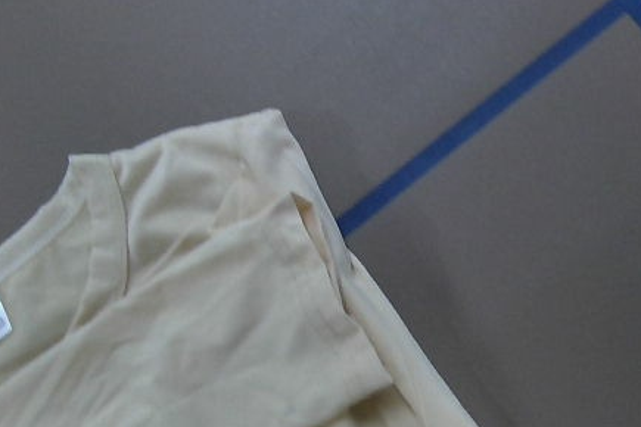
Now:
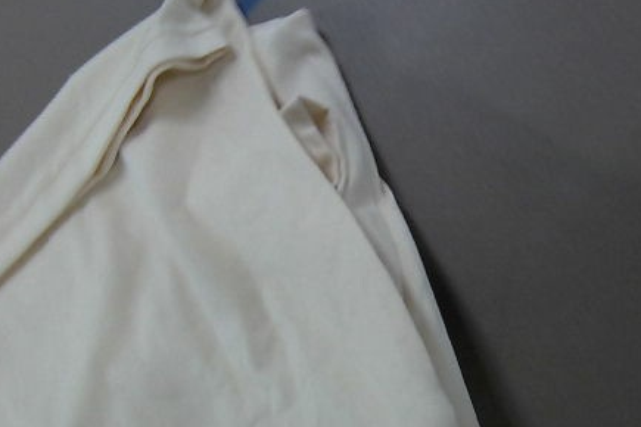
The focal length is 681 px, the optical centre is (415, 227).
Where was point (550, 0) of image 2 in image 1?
out of view
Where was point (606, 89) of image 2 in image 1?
out of view
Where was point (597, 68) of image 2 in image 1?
out of view
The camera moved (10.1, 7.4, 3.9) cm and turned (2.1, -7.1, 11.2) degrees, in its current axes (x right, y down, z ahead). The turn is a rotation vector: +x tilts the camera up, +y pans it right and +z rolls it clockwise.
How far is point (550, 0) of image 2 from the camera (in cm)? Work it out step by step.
Match in image 1: out of view, so can't triangulate
Depth by eye ≈ 25.3 cm
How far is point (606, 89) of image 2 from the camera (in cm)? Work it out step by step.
Match in image 1: out of view, so can't triangulate
Depth by eye ≈ 24.3 cm
